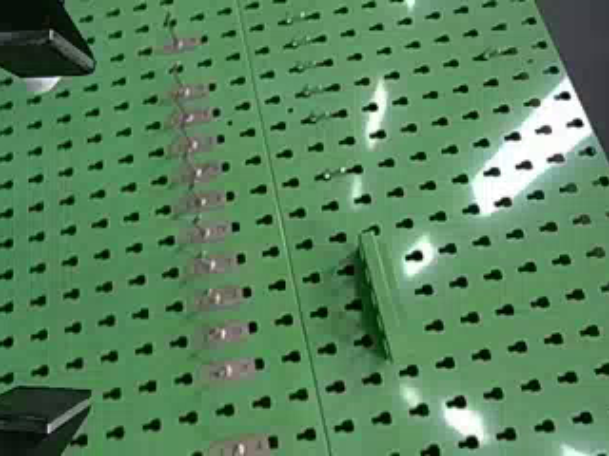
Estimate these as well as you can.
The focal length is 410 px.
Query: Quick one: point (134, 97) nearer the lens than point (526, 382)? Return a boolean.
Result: false
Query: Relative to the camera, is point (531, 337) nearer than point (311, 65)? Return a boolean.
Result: true
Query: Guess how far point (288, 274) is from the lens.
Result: 589 mm
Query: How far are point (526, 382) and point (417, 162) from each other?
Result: 338 mm
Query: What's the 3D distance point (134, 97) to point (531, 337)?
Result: 709 mm
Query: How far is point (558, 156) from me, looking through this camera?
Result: 639 mm
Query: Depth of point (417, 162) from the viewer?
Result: 629 mm
